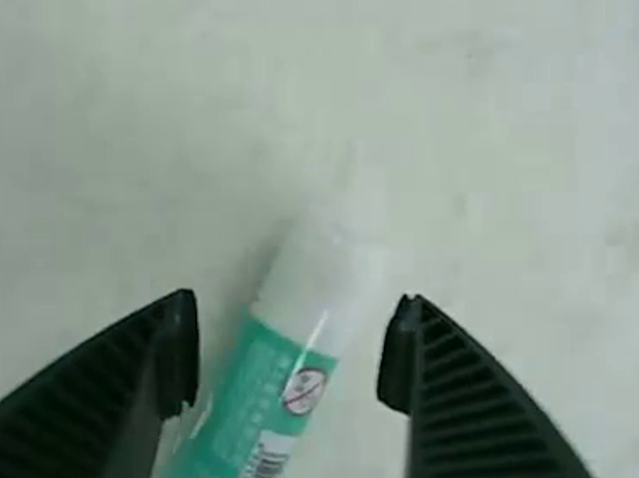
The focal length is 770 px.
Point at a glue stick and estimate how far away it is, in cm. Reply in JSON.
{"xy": [321, 290], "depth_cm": 15.6}
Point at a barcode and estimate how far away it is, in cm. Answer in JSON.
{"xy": [273, 449], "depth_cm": 15.9}
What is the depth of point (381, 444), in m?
0.169
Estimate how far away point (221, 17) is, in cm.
16.8
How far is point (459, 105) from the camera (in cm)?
16.3
